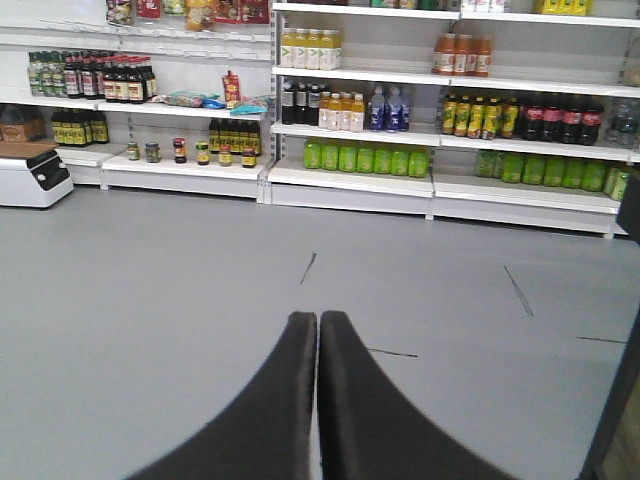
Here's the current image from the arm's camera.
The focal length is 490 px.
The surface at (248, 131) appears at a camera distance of 116.0 inches.
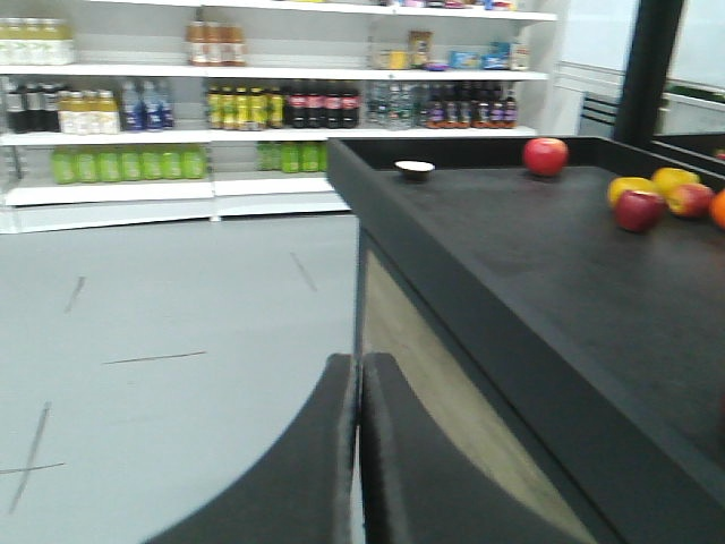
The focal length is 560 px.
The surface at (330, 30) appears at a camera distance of 122.6 inches.
